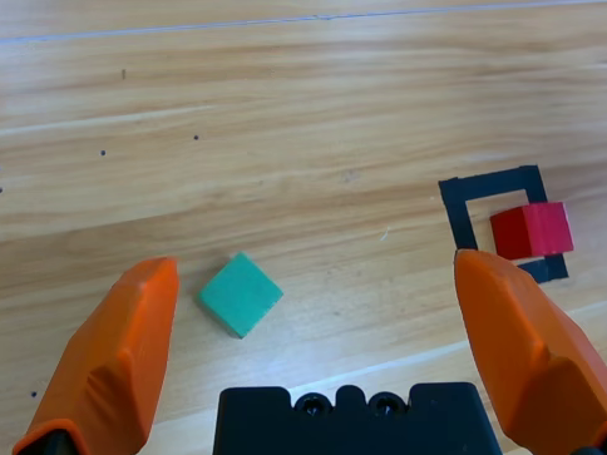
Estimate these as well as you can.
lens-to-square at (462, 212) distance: 0.415 m
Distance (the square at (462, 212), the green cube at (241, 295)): 0.207 m
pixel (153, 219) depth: 0.346 m
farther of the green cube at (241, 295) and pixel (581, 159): Pixel (581, 159)
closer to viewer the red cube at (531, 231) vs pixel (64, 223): Pixel (64, 223)
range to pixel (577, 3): 0.497 m
